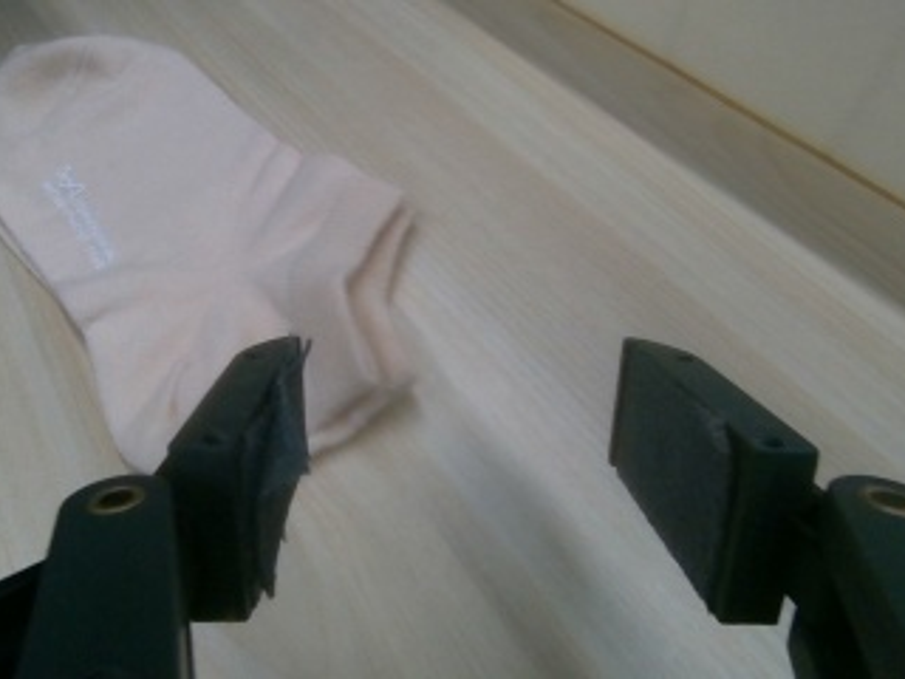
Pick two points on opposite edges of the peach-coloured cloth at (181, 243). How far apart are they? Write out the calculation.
Real span ≈ 9.1 cm
Endpoints: (67, 308), (333, 158)
Span in pixels = √((333 − 67)² + (308 − 158)²) = 305 px
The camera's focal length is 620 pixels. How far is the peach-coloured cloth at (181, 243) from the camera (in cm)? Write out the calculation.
Depth = focal length × real span ÷ span in pixels = 620 × 9.1 ÷ 305 = 18.5 cm
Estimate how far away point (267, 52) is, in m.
0.23
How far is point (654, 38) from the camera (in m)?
0.20
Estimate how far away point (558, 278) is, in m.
0.17
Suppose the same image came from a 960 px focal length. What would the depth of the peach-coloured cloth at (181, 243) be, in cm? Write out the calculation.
Depth = focal length × real span ÷ span in pixels = 960 × 9.1 ÷ 305 = 28.6 cm
